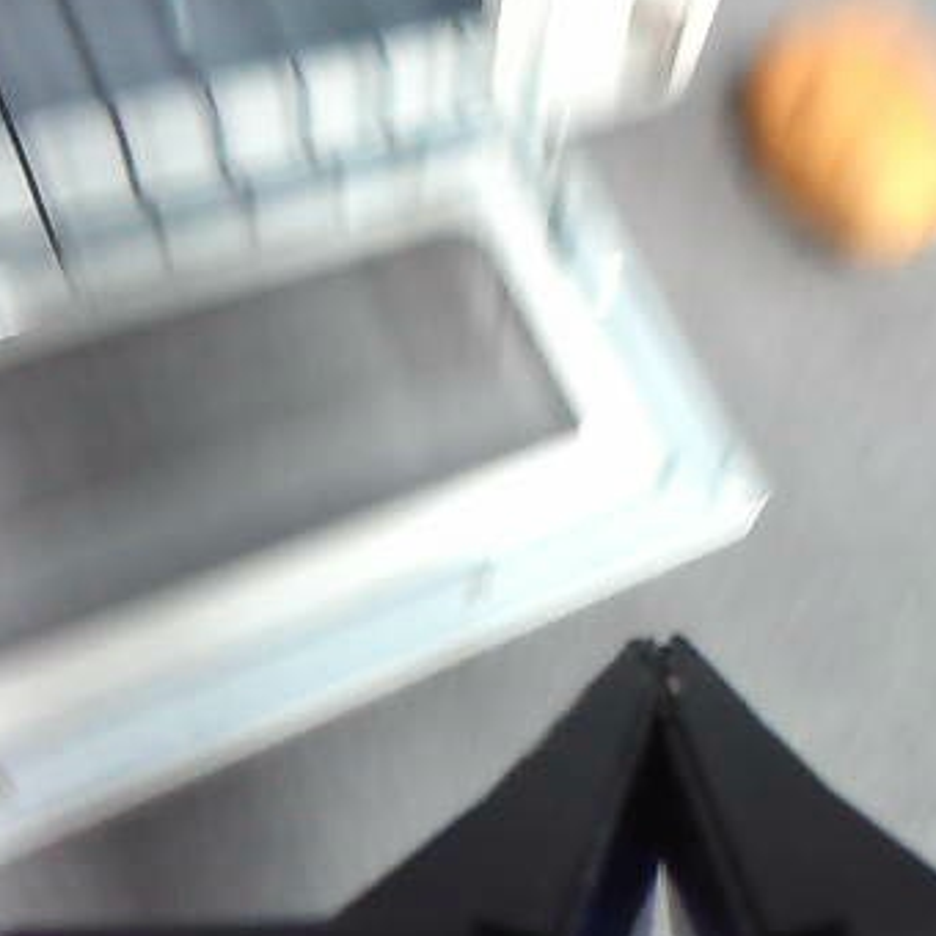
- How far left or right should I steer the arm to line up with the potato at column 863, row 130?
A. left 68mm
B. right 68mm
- B
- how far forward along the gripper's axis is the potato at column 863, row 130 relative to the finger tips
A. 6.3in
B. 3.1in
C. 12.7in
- C
